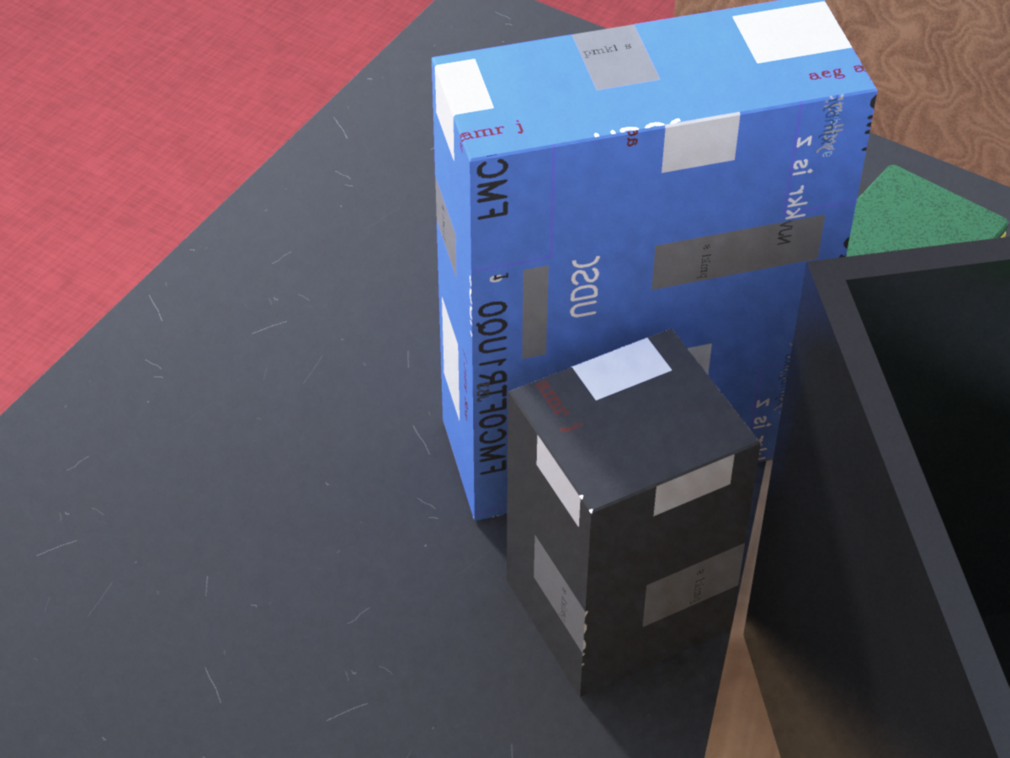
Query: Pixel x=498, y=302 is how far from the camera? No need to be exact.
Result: around 75cm
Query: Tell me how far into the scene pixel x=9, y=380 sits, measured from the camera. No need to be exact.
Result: around 174cm
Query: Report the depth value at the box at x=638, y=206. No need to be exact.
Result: around 73cm
